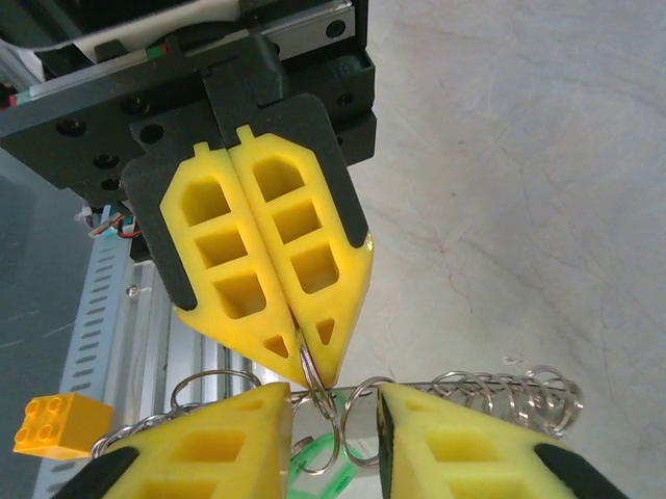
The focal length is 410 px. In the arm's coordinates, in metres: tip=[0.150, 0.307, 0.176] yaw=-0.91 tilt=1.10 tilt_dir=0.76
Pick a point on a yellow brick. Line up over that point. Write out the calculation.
Yellow brick: pixel (63, 423)
Spot straight below the gripper: (391, 488)
Error right in the picture ≈ -0.191 m
Error up in the picture ≈ 0.035 m
Picture right, in the arm's axes = (cos(yaw), sin(yaw)) = (cos(-0.91), sin(-0.91)) = (0.614, -0.790)
Picture up, in the arm's axes = (-sin(yaw), cos(yaw)) = (0.790, 0.614)
Move = error right · picture right + error up · picture up = -0.191 · (0.614, -0.790) + 0.035 · (0.790, 0.614) = (-0.090, 0.172) m
Target = tip + move = (0.150, 0.307) + (-0.090, 0.172) = (0.060, 0.479) m
Length of the move = √((-0.090)² + 0.172²) = 0.194 m
Lined up before the move (within 0.02 m)? 0.194 ≥ 0.02, so no
